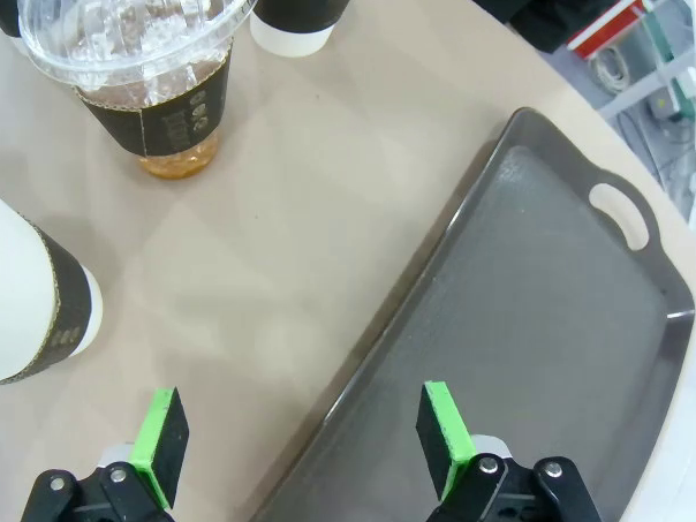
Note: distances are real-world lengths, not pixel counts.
> Let me check the distance from the point at (360, 436) to the point at (265, 115).
21.6 cm
> What's the distance between the point at (14, 328) and the point at (406, 161)?
25.2 cm
> The point at (14, 328) or the point at (532, 417), farther from camera?
The point at (532, 417)
> Give the range difference of the point at (547, 213) relative to the point at (265, 115).
4.4 cm
